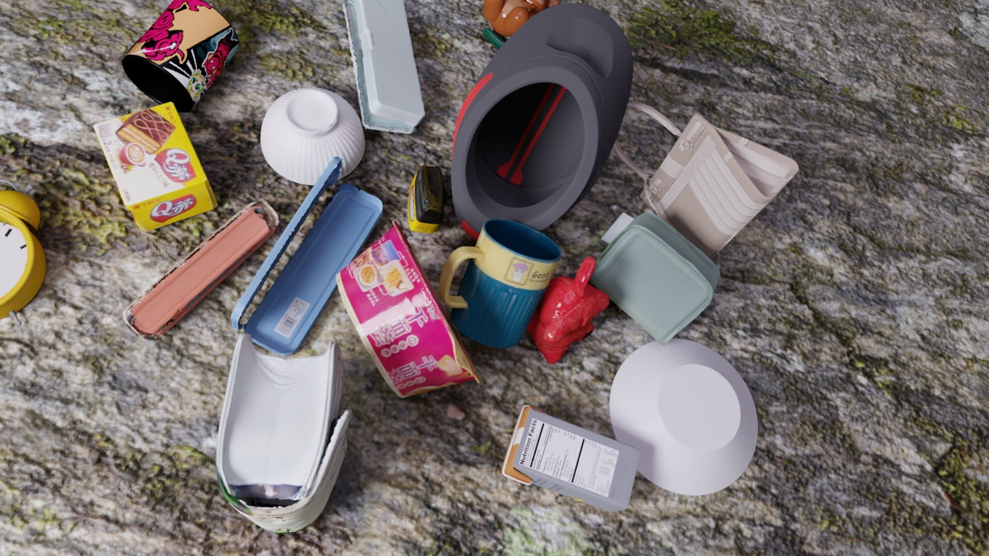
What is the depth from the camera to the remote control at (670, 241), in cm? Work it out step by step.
Edges: (633, 218), (718, 278)
Physical span across the view ≈ 12.4 cm
Apparent span = √((718 − 633)² + (278 − 218)²) = 104 px
Focal length ≈ 710 px
Depth = focal length × physical span / apparent span = 710 × 12.4 / 104 = 84.7 cm
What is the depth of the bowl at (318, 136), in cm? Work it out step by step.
Edges: (259, 140), (365, 140)
Physical span across the view ≈ 11.9 cm
Apparent span = 365 − 259 = 106 px
Depth = focal length × physical span / apparent span = 710 × 11.9 / 106 = 79.7 cm
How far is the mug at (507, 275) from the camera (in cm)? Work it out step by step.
Edges: (524, 224), (467, 337)
Physical span across the view ≈ 12.5 cm
Apparent span = √((524 − 467)² + (337 − 224)²) = 127 px
Depth = focal length × physical span / apparent span = 710 × 12.5 / 127 = 69.9 cm
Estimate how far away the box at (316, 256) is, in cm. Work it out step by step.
Edges: (356, 187), (254, 343)
Physical span across the view ≈ 19.5 cm
Apparent span = √((356 − 254)² + (343 − 187)²) = 186 px
Depth = focal length × physical span / apparent span = 710 × 19.5 / 186 = 74.4 cm
